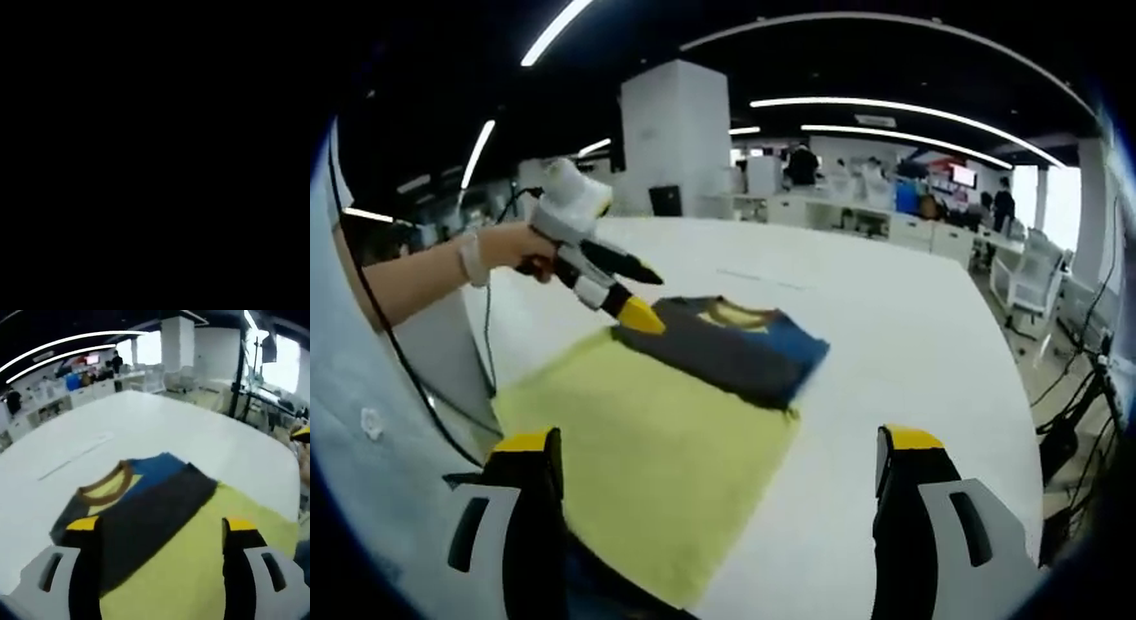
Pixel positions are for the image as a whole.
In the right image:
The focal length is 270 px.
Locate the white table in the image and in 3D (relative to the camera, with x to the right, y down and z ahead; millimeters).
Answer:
[916, 323], at (383, 25, 429)

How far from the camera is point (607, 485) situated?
21.3 centimetres

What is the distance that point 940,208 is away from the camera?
5.345 feet

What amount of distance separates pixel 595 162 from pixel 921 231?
591.0 cm

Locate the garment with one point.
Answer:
(723,341)

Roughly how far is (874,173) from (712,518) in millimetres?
6304

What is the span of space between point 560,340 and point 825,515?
489 mm

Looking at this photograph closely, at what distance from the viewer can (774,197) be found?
2.40m

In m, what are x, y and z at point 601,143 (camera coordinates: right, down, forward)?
(-2.424, -3.486, 4.548)

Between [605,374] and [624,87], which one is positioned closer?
[605,374]

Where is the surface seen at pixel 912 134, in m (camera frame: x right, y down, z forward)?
(4.259, -3.874, 3.904)

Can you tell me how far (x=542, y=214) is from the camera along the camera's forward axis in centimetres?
21.3

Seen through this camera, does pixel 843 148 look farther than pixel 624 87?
Yes

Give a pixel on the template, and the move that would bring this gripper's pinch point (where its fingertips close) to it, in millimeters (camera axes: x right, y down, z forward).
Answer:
(659, 440), offset (-74, 84, 140)

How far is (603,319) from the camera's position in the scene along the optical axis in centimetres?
51.1

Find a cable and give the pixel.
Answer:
(404, 361)

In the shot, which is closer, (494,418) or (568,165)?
(568,165)

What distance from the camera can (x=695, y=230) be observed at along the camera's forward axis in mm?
1165

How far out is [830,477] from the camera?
0.694ft

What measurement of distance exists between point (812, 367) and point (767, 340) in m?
0.09

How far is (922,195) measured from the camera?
66.77 inches
